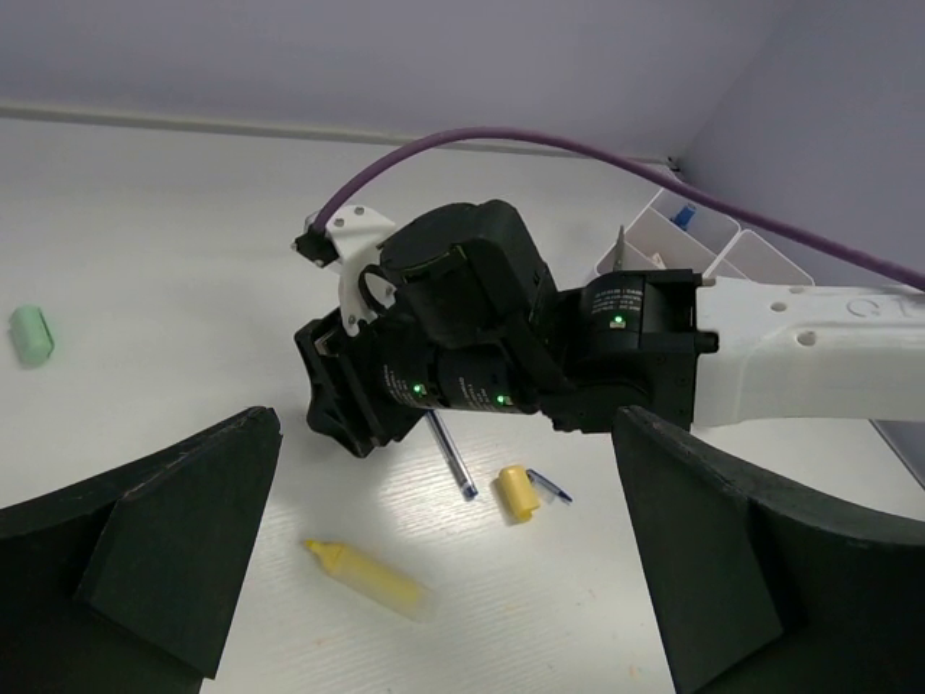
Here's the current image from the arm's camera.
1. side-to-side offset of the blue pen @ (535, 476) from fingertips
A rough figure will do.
7 cm to the right
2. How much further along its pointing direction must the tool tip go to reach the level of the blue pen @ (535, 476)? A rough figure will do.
15 cm
